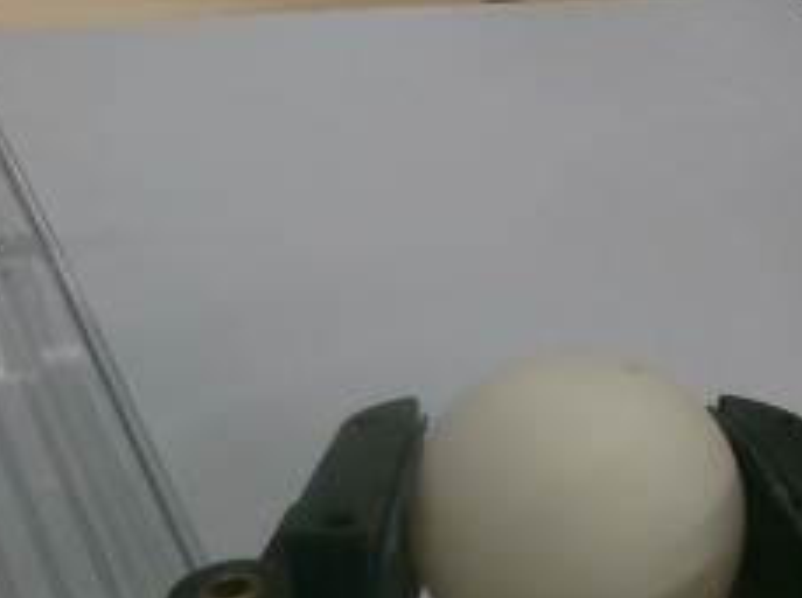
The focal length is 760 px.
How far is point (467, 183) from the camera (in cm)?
32.1
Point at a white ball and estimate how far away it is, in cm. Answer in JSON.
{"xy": [579, 508], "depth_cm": 6.9}
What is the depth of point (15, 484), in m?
0.194
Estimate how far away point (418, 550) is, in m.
0.090
